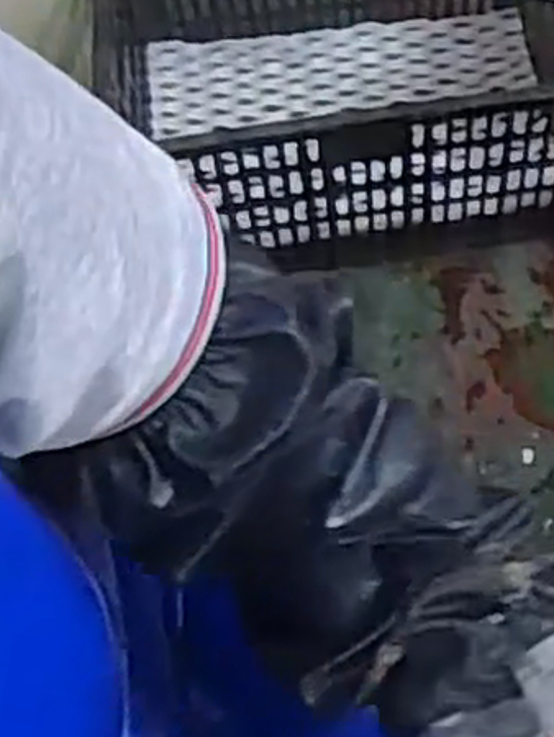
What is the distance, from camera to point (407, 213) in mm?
1065

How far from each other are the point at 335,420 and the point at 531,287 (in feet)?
2.339

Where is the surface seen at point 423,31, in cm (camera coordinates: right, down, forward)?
(15.6, -36.3, 117.4)

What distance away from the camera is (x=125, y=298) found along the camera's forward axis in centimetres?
32.7

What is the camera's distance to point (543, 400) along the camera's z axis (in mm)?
1036

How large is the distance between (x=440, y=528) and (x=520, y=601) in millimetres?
35

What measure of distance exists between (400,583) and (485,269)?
0.731 metres

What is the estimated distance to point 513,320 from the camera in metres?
1.072

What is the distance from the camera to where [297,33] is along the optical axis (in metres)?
1.178

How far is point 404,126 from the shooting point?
2.977ft

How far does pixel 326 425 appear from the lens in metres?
0.413

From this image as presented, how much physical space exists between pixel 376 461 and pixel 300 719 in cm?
15.6

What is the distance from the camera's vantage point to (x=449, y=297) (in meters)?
1.091

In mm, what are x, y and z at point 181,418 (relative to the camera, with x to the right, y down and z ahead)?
(-31, 15, 394)

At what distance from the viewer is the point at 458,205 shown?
3.479 ft

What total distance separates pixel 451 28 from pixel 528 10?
0.283 ft

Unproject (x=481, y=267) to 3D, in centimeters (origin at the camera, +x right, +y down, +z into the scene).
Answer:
(20.0, -9.8, 109.3)

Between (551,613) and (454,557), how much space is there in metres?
0.039
